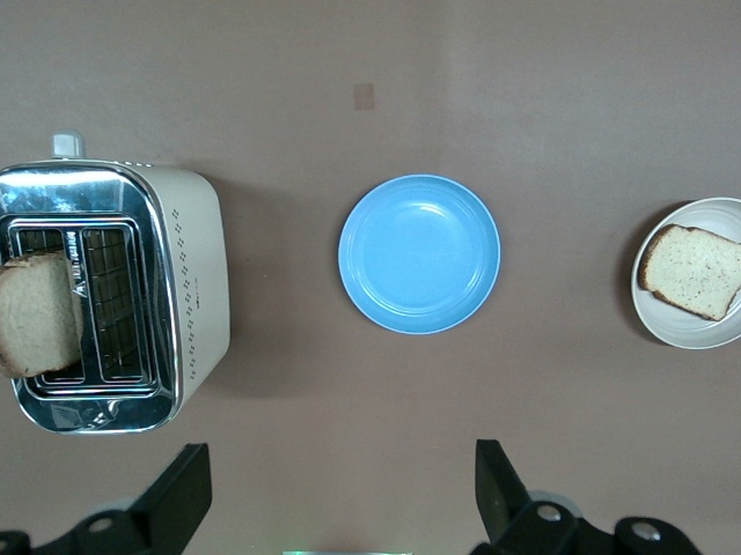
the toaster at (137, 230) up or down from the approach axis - Up
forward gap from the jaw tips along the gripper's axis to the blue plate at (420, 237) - 40.4 centimetres
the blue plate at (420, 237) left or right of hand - Right
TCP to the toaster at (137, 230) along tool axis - 22.1 centimetres
